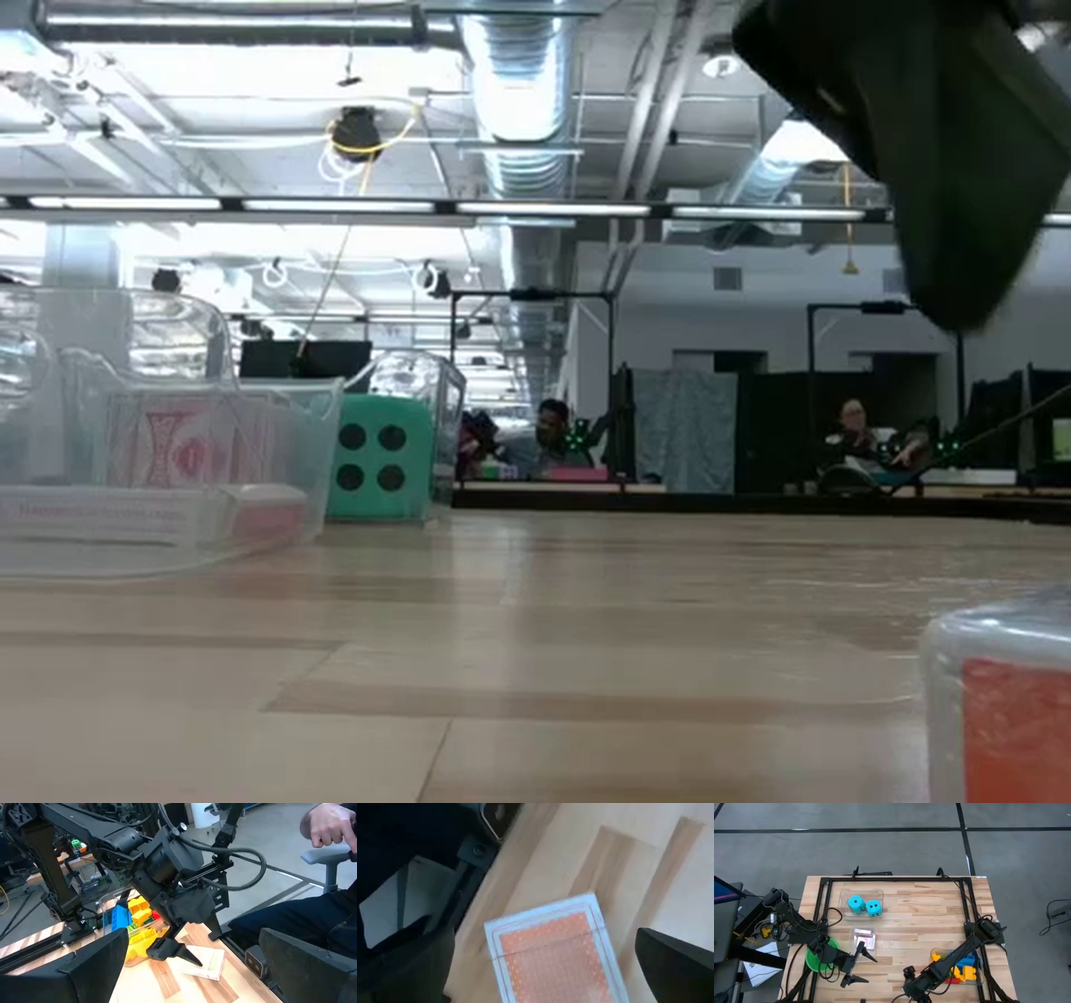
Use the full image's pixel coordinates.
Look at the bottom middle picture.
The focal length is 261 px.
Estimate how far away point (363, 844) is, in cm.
45.8
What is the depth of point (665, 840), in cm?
16.8
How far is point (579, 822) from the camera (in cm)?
17.7
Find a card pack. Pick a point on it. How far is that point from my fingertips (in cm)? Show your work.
Where the fingertips would meet: at (546, 938), depth ≈ 10.9 cm
Card pack: at (558, 968), depth ≈ 14.5 cm
Ahead = object depth − fingertip depth = 14.5 − 10.9 = 3.6 cm
Right of the fingertips ≈ 1.0 cm
Down from the fingertips ≈ 2.3 cm
Distance = √(ahead² + right² + down²) = √(3.6² + 1.0² + 2.3²) = 4.4 cm
